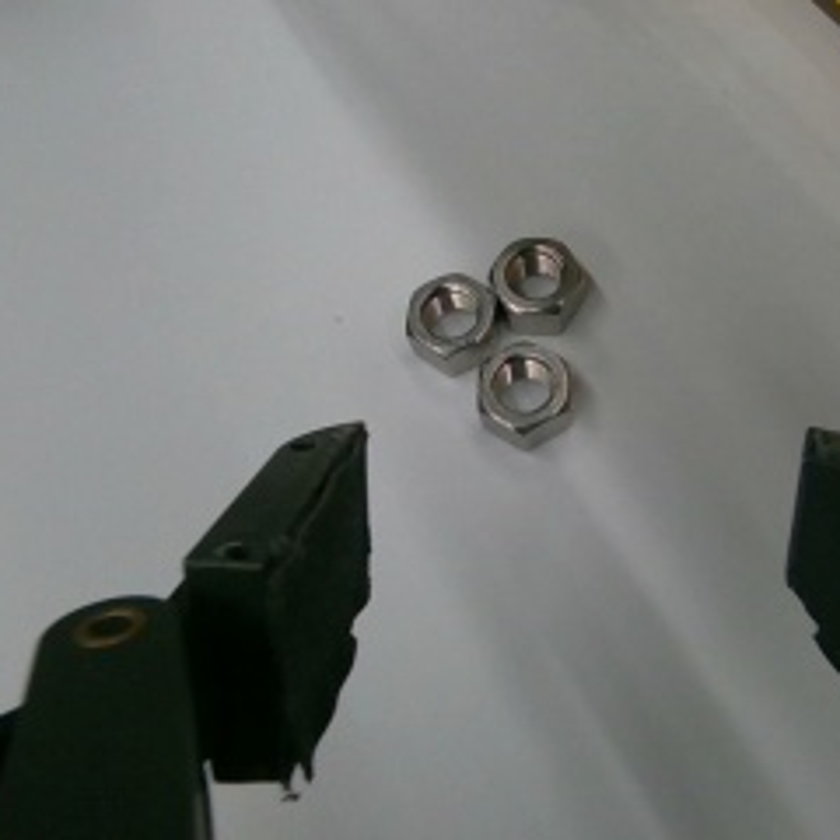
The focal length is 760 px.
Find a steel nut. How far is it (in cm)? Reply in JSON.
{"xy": [526, 404], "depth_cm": 18.2}
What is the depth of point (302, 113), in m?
0.222
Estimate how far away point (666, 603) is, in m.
0.163
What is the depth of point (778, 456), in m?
0.171
